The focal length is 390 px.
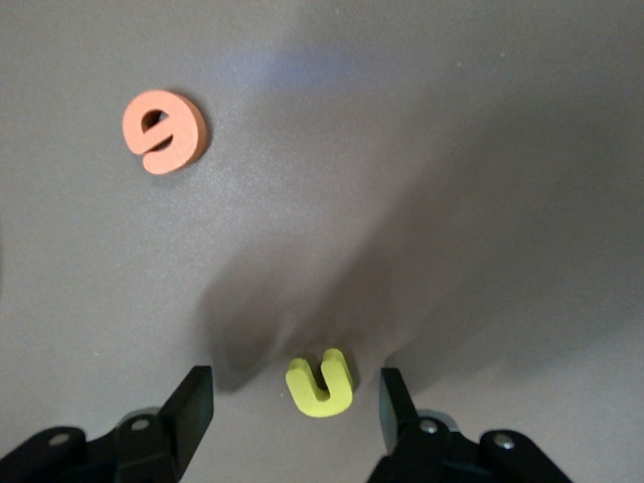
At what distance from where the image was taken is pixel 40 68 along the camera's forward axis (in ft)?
0.442

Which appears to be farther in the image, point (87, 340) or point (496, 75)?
point (87, 340)

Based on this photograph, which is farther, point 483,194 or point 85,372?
point 85,372

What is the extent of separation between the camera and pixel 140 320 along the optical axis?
15.6 centimetres

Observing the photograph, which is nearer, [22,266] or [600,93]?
[600,93]

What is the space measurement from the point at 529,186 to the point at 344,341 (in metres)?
0.087

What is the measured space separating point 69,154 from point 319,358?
0.121 meters

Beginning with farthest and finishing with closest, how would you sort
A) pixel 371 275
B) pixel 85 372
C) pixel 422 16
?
1. pixel 85 372
2. pixel 371 275
3. pixel 422 16

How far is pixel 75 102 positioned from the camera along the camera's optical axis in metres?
0.136

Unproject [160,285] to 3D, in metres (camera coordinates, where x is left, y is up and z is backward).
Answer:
(0.064, -0.016, -0.152)

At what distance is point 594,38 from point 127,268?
0.588 feet

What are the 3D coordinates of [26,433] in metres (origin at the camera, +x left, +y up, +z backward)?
(0.135, -0.086, -0.176)

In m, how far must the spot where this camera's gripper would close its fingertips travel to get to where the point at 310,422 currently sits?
0.016

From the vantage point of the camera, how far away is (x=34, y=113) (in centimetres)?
13.9

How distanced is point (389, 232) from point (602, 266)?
7.6 cm

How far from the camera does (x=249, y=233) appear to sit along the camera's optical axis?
144 mm

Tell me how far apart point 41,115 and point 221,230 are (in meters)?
0.076

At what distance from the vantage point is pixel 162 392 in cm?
16.4

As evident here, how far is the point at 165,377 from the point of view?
16.2 cm

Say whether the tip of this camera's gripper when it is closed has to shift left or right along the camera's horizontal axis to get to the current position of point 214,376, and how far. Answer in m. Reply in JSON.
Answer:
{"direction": "left", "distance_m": 0.034}

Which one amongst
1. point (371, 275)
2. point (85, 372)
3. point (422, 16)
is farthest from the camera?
point (85, 372)

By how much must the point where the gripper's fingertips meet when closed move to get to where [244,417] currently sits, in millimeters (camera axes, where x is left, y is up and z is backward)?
(23, -14, 0)

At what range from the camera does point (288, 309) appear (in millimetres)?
150

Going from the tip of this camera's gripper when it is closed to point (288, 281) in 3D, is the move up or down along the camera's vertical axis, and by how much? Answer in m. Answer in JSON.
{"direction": "up", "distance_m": 0.045}

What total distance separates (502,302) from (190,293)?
4.66 inches

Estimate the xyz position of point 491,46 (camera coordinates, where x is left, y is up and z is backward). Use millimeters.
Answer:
(-53, 62, -123)

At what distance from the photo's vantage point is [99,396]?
0.547 ft
